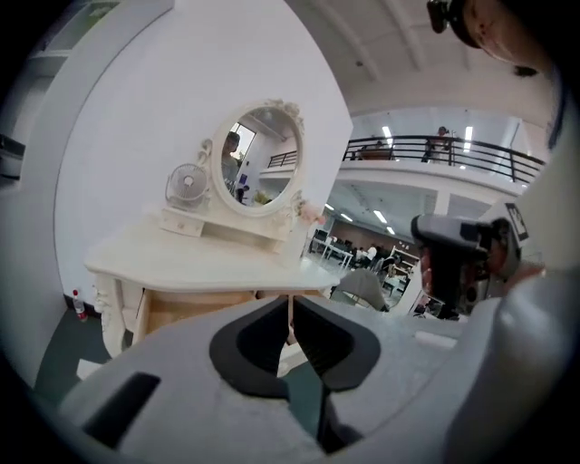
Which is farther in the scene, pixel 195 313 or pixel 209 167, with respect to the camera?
pixel 209 167

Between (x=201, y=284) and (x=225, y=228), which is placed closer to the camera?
(x=201, y=284)

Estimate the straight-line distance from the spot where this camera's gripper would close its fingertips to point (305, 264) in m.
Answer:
0.718

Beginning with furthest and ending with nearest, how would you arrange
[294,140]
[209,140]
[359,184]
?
[359,184] > [294,140] > [209,140]

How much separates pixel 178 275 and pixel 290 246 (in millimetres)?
445

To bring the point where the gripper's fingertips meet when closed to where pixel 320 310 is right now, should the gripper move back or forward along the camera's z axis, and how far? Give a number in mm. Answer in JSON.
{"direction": "back", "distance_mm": 33}

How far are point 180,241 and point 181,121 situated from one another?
1.742 feet

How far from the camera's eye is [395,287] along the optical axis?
4668mm

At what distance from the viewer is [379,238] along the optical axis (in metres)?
5.108

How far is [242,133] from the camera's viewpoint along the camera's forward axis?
1.941ft

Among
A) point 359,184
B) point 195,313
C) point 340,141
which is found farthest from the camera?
point 359,184

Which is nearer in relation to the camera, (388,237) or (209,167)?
(209,167)

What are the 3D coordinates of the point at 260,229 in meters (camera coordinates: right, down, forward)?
(-0.173, 0.009, 0.802)

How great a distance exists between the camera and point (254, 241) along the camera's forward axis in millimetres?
770

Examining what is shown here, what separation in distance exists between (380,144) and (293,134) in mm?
3201

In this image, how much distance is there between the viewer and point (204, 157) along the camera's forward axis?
516mm

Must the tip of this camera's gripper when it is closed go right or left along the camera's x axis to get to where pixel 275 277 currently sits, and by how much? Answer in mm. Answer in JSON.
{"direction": "left", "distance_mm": 59}

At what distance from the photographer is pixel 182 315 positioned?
257 mm

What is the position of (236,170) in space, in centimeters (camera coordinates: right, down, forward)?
(-26.7, -29.2, 64.1)

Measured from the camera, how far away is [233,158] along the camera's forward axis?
2.000 ft

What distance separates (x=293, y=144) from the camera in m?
0.778

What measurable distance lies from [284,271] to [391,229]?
19.509 feet

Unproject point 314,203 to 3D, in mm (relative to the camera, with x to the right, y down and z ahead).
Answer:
(185, -189, 1018)

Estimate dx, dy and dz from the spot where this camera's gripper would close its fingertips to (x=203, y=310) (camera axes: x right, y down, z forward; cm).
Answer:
(-24.1, 16.9, 19.1)

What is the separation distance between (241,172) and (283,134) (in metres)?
0.347

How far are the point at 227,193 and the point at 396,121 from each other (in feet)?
18.275

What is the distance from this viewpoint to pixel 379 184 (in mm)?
2501
